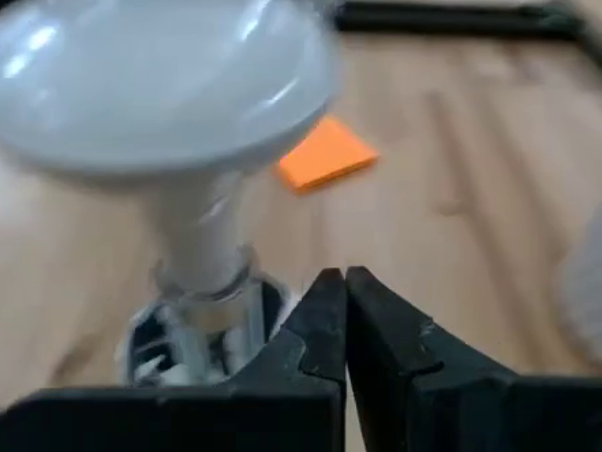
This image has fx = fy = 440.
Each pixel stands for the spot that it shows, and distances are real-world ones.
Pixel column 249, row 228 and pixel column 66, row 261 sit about 12 centimeters from each other.
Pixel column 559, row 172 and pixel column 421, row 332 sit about 34 centimeters from each other.
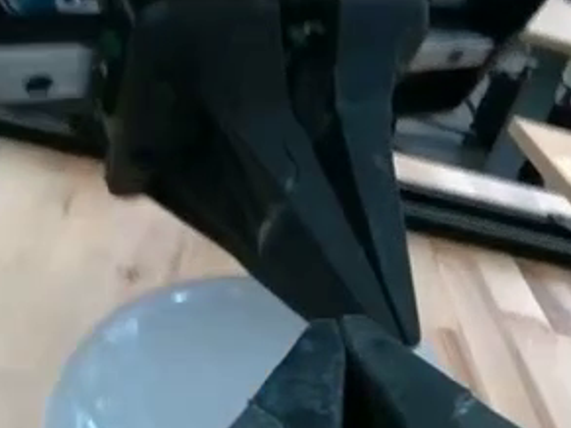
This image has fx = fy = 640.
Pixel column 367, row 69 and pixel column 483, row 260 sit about 45 centimeters from each other.
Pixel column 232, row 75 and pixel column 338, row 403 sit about 9 centimeters from each other.
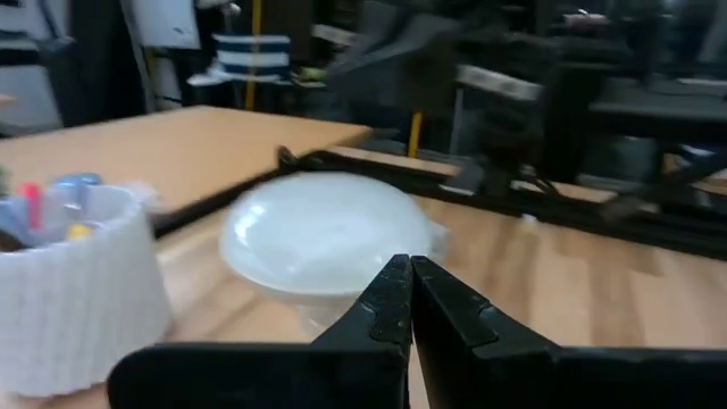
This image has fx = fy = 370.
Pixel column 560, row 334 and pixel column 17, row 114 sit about 303 centimeters from each other.
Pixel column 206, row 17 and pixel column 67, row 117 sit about 212 centimeters from each other.
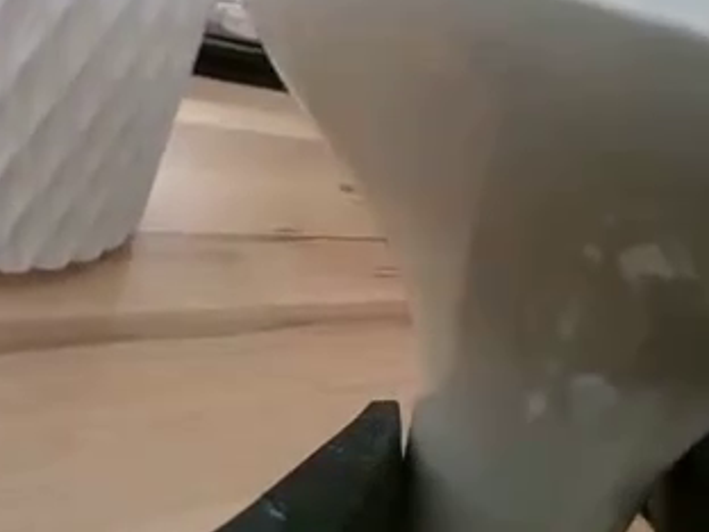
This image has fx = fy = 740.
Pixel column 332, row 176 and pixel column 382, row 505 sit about 32 centimeters from each other.
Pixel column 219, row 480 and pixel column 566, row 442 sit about 16 centimeters from each other.
